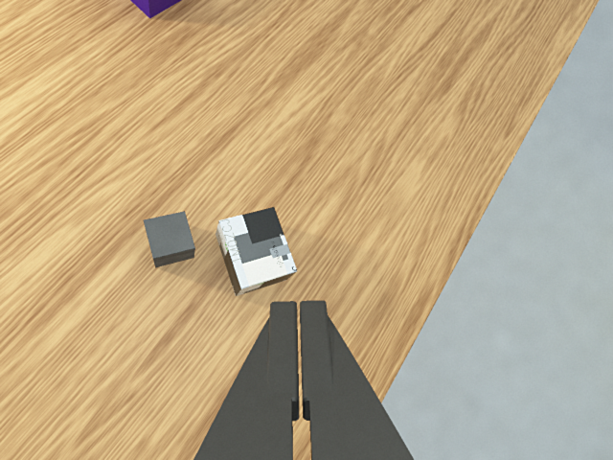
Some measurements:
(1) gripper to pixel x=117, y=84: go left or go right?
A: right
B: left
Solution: B
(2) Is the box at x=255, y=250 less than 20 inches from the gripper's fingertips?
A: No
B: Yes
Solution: B
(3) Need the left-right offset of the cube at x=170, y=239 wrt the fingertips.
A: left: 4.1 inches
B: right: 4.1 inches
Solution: A
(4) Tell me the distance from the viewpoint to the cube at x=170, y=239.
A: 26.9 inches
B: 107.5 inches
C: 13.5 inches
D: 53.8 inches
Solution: C
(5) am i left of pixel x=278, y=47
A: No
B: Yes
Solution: A
